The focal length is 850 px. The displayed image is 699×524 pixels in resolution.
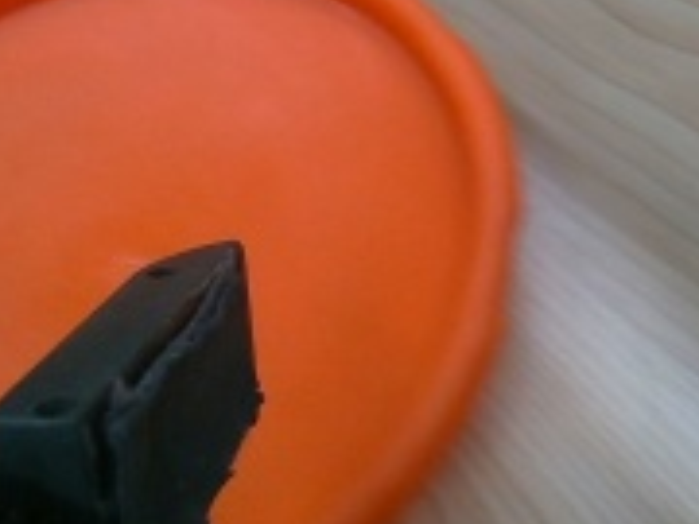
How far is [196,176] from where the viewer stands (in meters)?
0.18

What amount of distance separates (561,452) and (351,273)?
0.05m

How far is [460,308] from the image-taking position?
0.15 m

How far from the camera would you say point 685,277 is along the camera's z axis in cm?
14.9

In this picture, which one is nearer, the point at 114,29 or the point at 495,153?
the point at 495,153

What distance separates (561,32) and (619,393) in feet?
0.28

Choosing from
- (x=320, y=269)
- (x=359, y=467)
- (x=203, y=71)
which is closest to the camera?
(x=359, y=467)

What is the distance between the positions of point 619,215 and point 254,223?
0.236ft

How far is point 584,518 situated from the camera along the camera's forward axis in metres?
0.13

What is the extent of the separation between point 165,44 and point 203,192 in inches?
1.61

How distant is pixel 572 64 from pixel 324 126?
5.5 centimetres

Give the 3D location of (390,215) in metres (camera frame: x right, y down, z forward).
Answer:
(0.008, -0.009, 0.165)

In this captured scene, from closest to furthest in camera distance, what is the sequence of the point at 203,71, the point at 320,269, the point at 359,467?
the point at 359,467 → the point at 320,269 → the point at 203,71

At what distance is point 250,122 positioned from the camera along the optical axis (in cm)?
18.3

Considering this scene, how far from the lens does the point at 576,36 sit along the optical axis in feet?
0.59

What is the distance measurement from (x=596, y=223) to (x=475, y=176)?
2.6cm

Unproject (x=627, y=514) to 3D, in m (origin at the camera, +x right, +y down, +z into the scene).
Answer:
(0.045, 0.041, 0.132)

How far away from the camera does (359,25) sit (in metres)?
0.19

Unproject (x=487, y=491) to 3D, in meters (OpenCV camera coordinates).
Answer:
(0.023, 0.038, 0.140)

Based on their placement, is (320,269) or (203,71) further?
(203,71)

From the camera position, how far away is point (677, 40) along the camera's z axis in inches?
6.89

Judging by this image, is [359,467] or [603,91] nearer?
[359,467]

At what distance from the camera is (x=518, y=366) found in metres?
0.15
